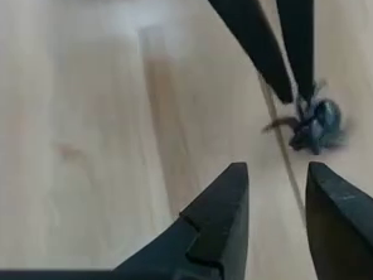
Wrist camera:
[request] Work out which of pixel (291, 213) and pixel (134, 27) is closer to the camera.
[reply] pixel (291, 213)
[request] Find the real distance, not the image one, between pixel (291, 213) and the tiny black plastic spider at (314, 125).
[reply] 34 mm
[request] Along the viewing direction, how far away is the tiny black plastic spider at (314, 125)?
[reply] 147 mm
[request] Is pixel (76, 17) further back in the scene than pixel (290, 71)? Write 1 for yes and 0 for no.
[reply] 1
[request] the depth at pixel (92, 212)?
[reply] 151 mm
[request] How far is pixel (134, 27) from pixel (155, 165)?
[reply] 63 mm
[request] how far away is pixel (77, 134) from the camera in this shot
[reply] 164 mm
